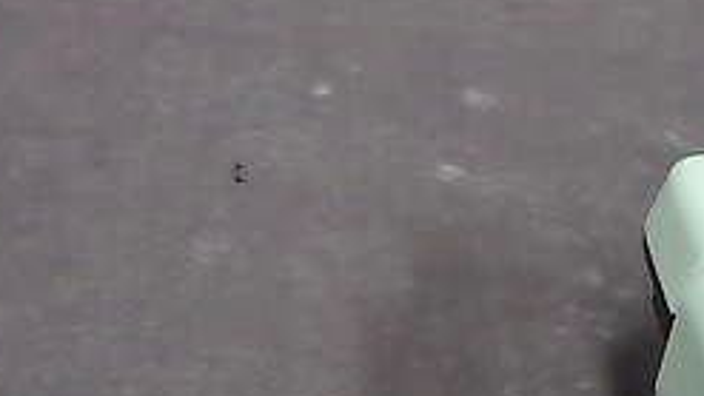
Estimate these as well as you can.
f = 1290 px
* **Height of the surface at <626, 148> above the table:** 0 cm
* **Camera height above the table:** 20 cm
